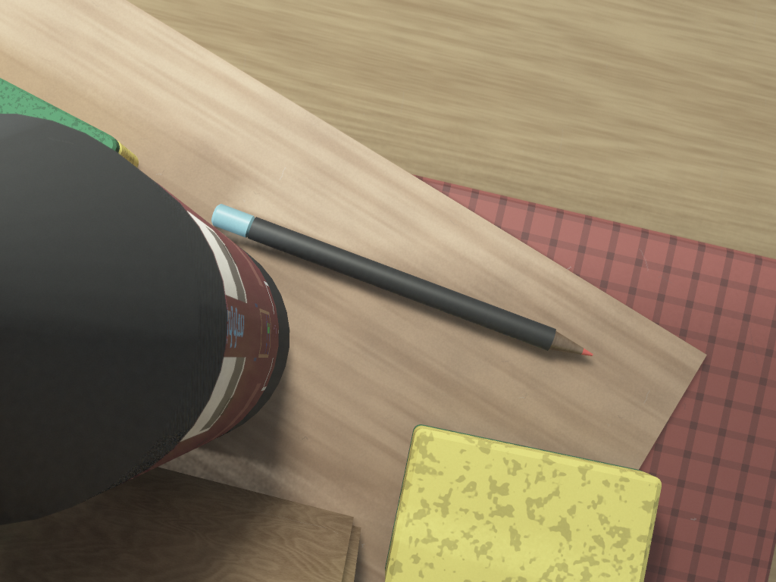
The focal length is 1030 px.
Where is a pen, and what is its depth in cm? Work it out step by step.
Pixel: (393, 280)
Edge pixels: (213, 213), (592, 355)
Apparent span = sqrt((592 - 213)^2 + (355 - 213)^2) = 405 px
True span: about 14.5 cm
Distance from the camera = focal length * true span / apparent span = 1030 * 14.5 / 405 = 36.9 cm
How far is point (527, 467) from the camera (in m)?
0.347
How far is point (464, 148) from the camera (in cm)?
120.7
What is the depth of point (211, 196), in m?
0.379
